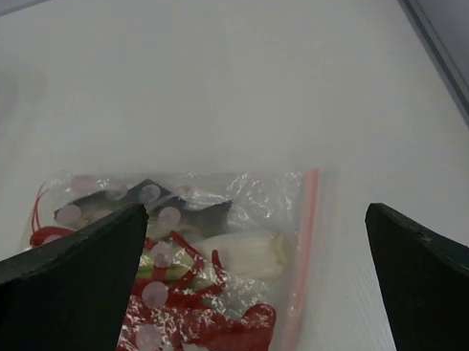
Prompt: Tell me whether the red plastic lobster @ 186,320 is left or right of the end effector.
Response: It's left for the red plastic lobster @ 186,320.

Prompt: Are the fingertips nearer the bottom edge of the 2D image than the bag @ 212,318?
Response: No.

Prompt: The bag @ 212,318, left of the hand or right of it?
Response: That's left.

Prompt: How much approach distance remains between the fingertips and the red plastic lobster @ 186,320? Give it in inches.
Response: The red plastic lobster @ 186,320 is 1.3in ahead.

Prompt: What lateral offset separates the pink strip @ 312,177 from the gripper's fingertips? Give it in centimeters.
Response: It's 6.3cm to the right.

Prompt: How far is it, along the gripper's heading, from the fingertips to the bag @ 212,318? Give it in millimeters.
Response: Roughly 34mm ahead of the tips.

